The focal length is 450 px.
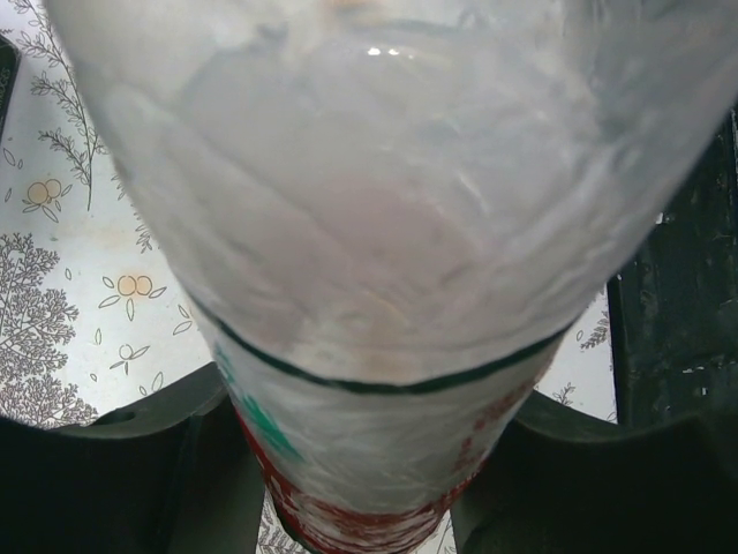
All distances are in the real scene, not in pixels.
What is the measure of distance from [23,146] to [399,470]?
24.0 centimetres

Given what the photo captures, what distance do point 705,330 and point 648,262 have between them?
0.044 meters

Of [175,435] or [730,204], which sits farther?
[730,204]

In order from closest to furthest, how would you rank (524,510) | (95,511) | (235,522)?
(95,511)
(524,510)
(235,522)

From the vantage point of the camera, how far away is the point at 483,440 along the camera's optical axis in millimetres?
70

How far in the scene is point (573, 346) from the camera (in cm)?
21.8

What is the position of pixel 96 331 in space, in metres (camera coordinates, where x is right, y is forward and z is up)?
(-0.126, 0.214, -0.024)

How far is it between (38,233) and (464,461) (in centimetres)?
22.7

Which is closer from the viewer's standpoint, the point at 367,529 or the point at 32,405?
the point at 367,529

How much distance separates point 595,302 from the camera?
0.719 ft

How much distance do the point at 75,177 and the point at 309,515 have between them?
0.202 metres

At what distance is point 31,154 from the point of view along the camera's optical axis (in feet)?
0.700

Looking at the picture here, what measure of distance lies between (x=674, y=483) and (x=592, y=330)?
19.8 cm

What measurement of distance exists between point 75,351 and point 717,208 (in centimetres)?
32.2

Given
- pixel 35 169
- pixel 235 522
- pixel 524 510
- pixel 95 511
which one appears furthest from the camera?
pixel 35 169

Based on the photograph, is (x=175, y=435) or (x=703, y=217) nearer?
(x=175, y=435)

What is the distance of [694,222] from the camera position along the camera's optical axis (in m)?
0.223

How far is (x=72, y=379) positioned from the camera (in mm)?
214

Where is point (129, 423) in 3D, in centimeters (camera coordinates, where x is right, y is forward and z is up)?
(-3.7, 7.2, -2.3)

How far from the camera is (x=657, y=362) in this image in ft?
0.733

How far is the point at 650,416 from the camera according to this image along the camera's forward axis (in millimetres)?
223

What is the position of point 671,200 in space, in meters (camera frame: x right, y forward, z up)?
(0.156, 0.224, 0.040)

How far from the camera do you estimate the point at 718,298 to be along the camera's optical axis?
0.731ft
